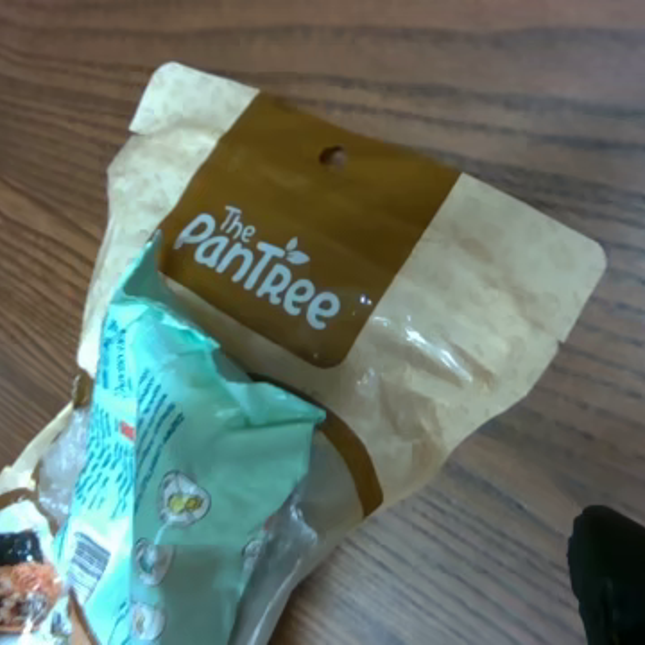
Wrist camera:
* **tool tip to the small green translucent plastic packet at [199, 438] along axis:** 1 inch.
